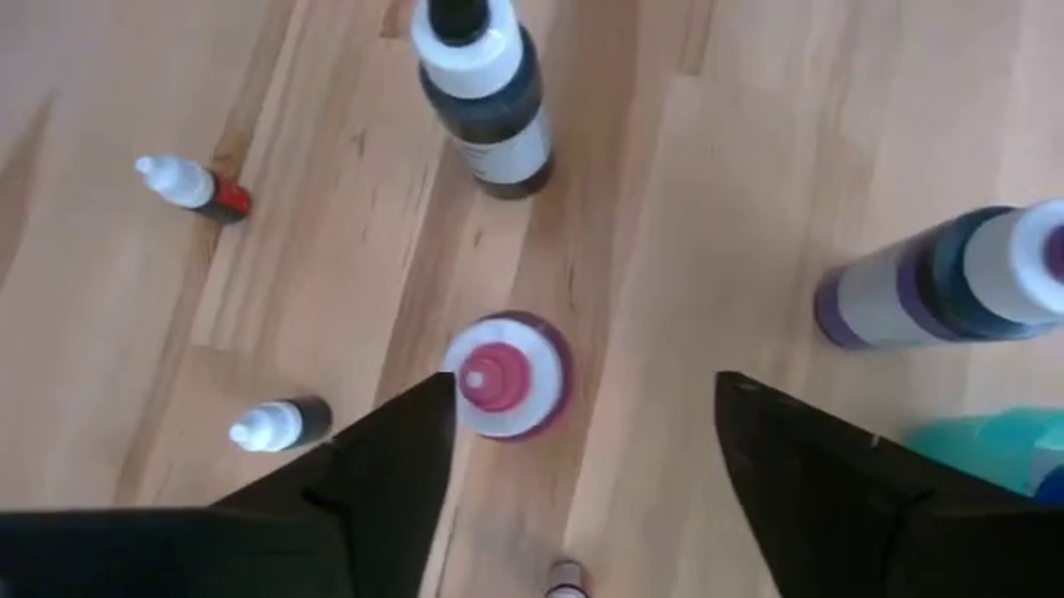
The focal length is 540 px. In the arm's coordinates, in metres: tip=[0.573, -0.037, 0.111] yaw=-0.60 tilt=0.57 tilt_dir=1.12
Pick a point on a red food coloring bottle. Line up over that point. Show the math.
Red food coloring bottle: at (504, 374)
Where the gripper would land: (591, 402)
Error right in the image ≈ -0.019 m
Error up in the image ≈ 0.004 m
Image right, in the arm's axes = (cos(yaw), sin(yaw)) = (cos(-0.60), sin(-0.60)) = (0.825, -0.565)
Image up, in the arm's axes = (-sin(yaw), cos(yaw)) = (0.565, 0.825)
Move = error right * image right + error up * image up = -0.019 * (0.825, -0.565) + 0.004 * (0.565, 0.825) = (-0.013, 0.014) m
New position = tip + move = (0.573, -0.037) + (-0.013, 0.014) = (0.560, -0.023) m
Length of the move = sqrt((-0.013)^2 + 0.014^2) = 0.019 m
Already lined up (within 0.02 m)? 0.019 < 0.02, so yes
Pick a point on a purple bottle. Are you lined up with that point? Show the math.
Purple bottle: at (948, 273)
Where the gripper would land: (591, 402)
Error right in the image ≈ 0.091 m
Error up in the image ≈ 0.031 m
Image right, in the arm's axes = (cos(yaw), sin(yaw)) = (cos(-0.60), sin(-0.60)) = (0.825, -0.565)
Image up, in the arm's axes = (-sin(yaw), cos(yaw)) = (0.565, 0.825)
Move = error right * image right + error up * image up = 0.091 * (0.825, -0.565) + 0.031 * (0.565, 0.825) = (0.093, -0.026) m
New position = tip + move = (0.573, -0.037) + (0.093, -0.026) = (0.666, -0.063) m
Length of the move = sqrt(0.093^2 + (-0.026)^2) = 0.097 m
Lined up (within 0.02 m)? 0.097 >= 0.02, so no
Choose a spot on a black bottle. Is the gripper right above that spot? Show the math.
Black bottle: at (482, 92)
Where the gripper would land: (591, 402)
Error right in the image ≈ -0.027 m
Error up in the image ≈ 0.080 m
Image right, in the arm's axes = (cos(yaw), sin(yaw)) = (cos(-0.60), sin(-0.60)) = (0.825, -0.565)
Image up, in the arm's axes = (-sin(yaw), cos(yaw)) = (0.565, 0.825)
Move = error right * image right + error up * image up = -0.027 * (0.825, -0.565) + 0.080 * (0.565, 0.825) = (0.023, 0.081) m
New position = tip + move = (0.573, -0.037) + (0.023, 0.081) = (0.596, 0.044) m
Length of the move = sqrt(0.023^2 + 0.081^2) = 0.084 m
Lined up (within 0.02 m)? 0.084 >= 0.02, so no
